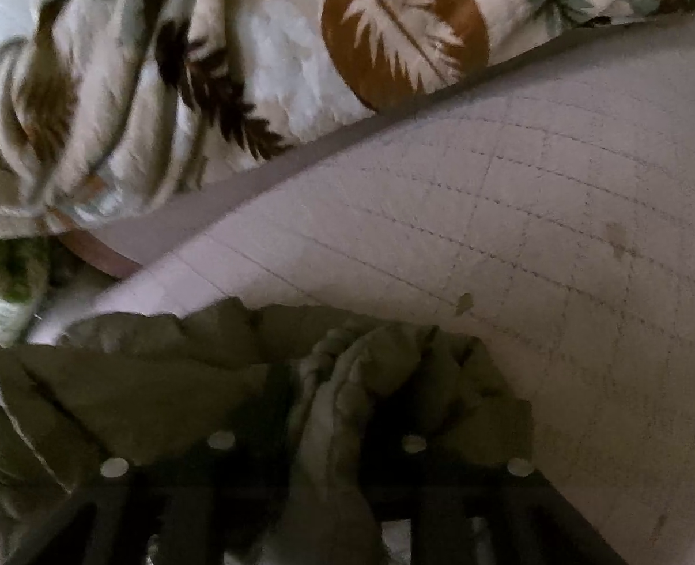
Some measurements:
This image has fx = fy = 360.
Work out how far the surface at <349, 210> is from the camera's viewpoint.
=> approximately 24 centimeters
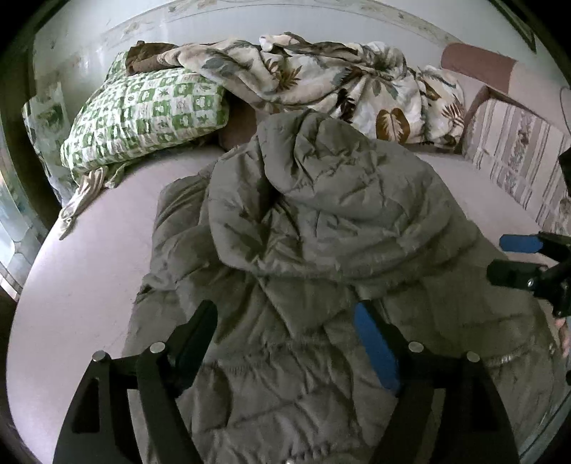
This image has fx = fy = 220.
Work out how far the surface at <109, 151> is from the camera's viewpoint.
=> approximately 37 centimeters
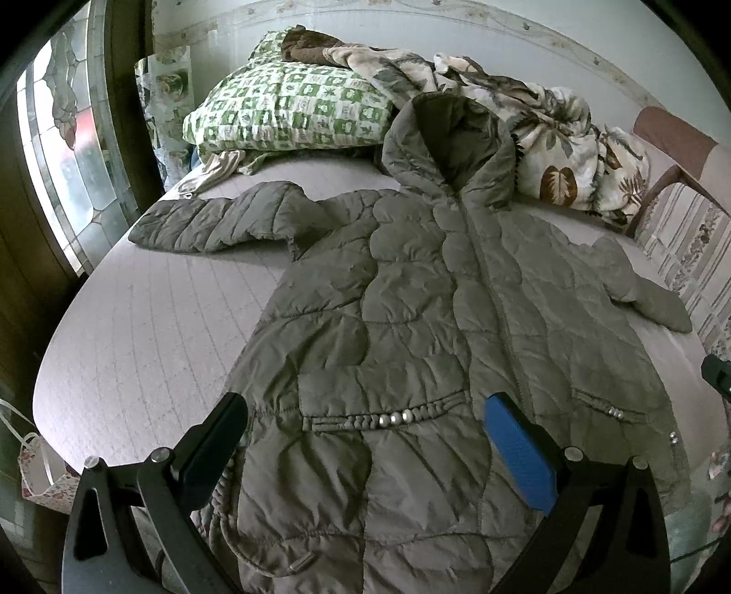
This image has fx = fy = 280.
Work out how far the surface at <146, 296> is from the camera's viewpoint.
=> approximately 31 centimeters
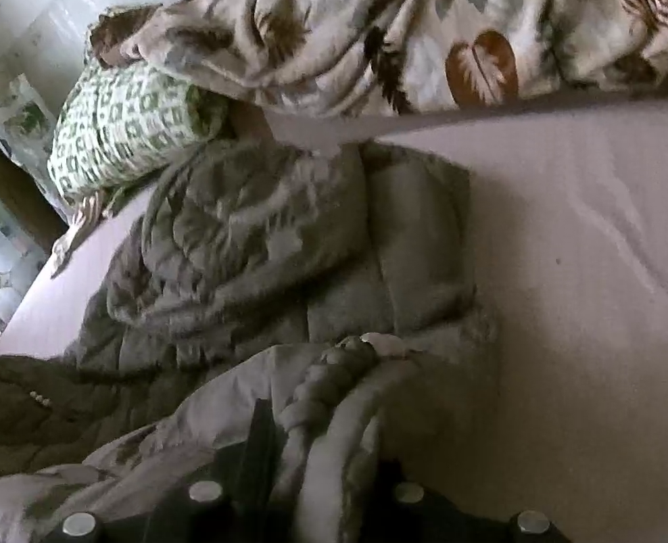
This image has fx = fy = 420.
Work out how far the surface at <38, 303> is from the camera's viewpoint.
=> approximately 69 centimeters
